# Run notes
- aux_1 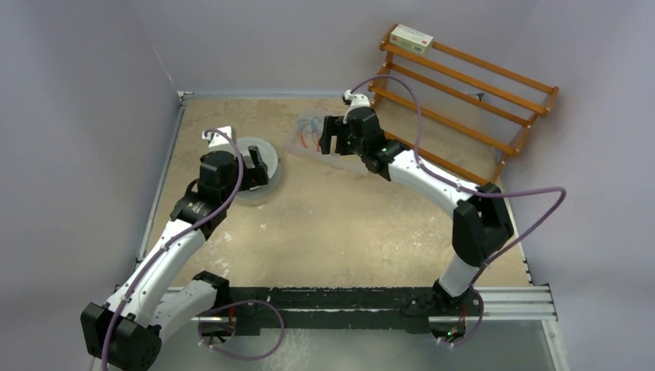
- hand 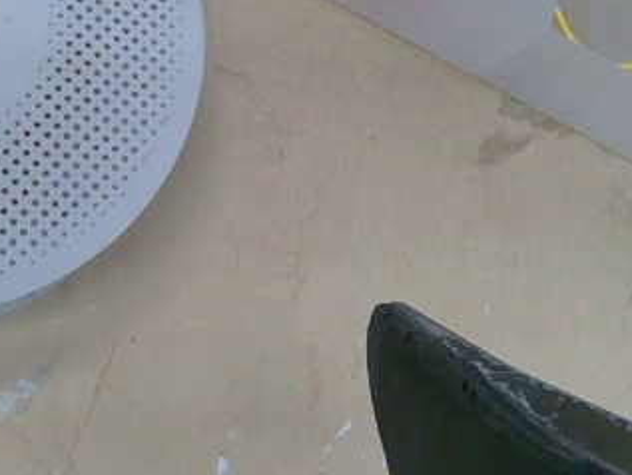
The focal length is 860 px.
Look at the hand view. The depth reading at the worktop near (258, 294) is 14.1 in.
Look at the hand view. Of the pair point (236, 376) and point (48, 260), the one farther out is point (236, 376).
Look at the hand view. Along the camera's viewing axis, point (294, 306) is 14.4 in out.
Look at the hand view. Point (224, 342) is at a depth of 13.8 in.
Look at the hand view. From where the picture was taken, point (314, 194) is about 14.8 in away.
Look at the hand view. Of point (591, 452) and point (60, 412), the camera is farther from point (60, 412).
